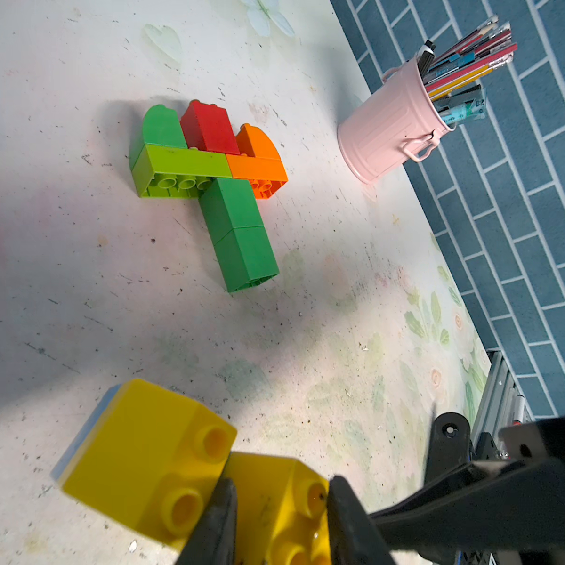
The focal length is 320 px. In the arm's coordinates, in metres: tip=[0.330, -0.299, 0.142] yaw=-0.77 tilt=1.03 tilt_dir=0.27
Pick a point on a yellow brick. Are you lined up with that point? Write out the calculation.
Yellow brick: at (281, 506)
Where the gripper would land, going straight down: (282, 482)
Offset right in the image: about -0.009 m
Offset up in the image: about -0.003 m
Image right, in the arm's axes = (cos(yaw), sin(yaw)) = (cos(-0.77), sin(-0.77)) = (0.718, -0.696)
Image up, in the arm's axes = (-sin(yaw), cos(yaw)) = (0.696, 0.718)
Move = offset right * image right + offset up * image up = -0.009 * (0.718, -0.696) + (-0.003) * (0.696, 0.718) = (-0.009, 0.004) m
New position = tip + move = (0.330, -0.299) + (-0.009, 0.004) = (0.321, -0.295) m
Distance to move = sqrt((-0.009)^2 + 0.004^2) = 0.010 m
Lined up (within 0.02 m)? 0.010 < 0.02, so yes
